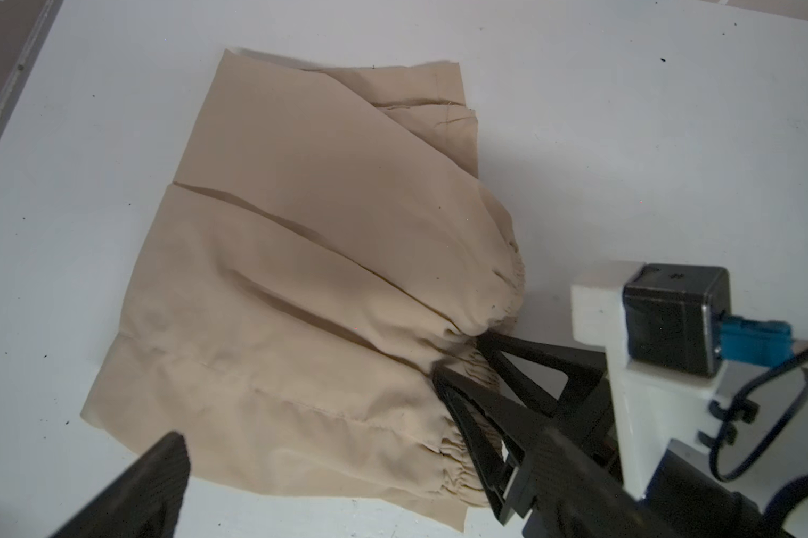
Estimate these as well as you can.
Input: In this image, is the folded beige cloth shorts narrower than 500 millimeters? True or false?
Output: true
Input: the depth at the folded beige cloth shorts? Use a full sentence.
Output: The estimated depth of the folded beige cloth shorts from the camera is 253 millimeters.
